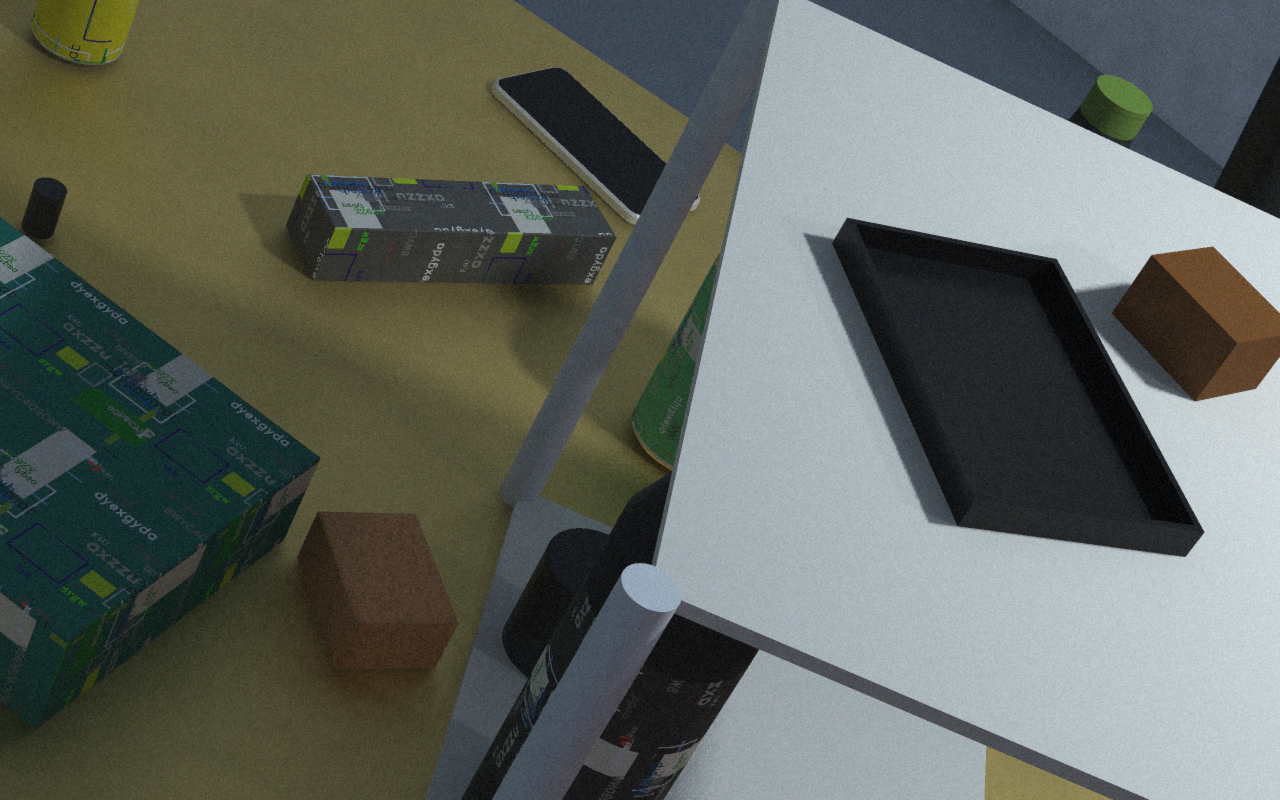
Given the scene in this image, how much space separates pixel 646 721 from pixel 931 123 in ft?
0.91

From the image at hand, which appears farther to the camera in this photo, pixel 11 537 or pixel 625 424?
pixel 625 424

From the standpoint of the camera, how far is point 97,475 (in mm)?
1044

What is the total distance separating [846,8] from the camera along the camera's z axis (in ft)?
12.91

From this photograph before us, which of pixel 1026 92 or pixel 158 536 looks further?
pixel 1026 92

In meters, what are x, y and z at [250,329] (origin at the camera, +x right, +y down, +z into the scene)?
(-0.203, -0.037, 1.251)

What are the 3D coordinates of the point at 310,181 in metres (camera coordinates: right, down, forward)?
(-0.179, -0.119, 1.303)

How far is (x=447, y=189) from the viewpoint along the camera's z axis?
1349 mm

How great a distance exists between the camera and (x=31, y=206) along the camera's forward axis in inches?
48.28

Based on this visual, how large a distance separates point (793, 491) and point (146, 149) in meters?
0.66

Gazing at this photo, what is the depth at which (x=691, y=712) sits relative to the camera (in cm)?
96.5

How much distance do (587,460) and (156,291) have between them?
0.797 ft

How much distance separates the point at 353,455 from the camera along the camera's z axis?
1210mm

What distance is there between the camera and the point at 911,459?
825 mm

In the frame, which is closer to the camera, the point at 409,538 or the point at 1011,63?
the point at 409,538

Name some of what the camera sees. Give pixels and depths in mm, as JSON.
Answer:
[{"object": "block", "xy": [1202, 322], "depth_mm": 924}, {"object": "tray", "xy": [1013, 392], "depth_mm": 877}]

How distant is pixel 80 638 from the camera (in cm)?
97.8

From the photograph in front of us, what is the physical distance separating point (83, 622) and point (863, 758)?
407 mm
